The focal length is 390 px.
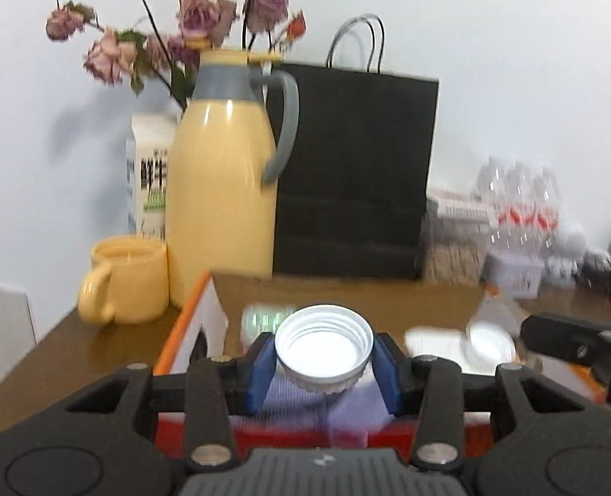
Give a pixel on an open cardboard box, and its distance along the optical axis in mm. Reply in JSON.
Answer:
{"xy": [197, 321], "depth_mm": 322}

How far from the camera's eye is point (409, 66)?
61.6 centimetres

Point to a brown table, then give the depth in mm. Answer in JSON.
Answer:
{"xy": [22, 370], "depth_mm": 293}

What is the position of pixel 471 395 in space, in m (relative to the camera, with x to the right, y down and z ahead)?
(0.044, 0.040, 0.092)

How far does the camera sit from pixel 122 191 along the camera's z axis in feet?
2.222

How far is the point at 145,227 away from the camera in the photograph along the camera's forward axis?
0.509 meters

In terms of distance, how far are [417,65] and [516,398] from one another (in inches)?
26.30

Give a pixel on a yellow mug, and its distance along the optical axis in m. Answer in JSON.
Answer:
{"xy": [129, 280], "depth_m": 0.402}

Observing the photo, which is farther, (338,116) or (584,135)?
(584,135)

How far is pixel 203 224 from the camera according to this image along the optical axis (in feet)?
1.400

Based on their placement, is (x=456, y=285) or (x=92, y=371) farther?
(x=456, y=285)

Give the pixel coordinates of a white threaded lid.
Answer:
(324,348)

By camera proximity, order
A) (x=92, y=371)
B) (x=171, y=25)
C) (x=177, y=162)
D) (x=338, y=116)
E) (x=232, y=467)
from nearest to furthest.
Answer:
(x=232, y=467) → (x=92, y=371) → (x=177, y=162) → (x=338, y=116) → (x=171, y=25)

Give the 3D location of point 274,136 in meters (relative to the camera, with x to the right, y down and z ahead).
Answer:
(-0.046, -0.163, 0.548)

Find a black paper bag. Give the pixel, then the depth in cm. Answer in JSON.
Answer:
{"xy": [354, 171], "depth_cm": 56.3}

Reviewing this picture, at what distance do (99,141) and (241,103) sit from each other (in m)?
0.402

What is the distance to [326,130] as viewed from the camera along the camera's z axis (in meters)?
0.551

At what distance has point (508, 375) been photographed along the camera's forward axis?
0.287 feet

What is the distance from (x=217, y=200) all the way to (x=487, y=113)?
0.528 metres

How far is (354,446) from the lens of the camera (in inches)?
7.36

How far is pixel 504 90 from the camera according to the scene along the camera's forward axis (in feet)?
2.044

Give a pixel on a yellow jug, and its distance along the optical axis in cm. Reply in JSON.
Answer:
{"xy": [220, 181], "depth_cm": 41.5}

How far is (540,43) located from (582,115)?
17.9cm
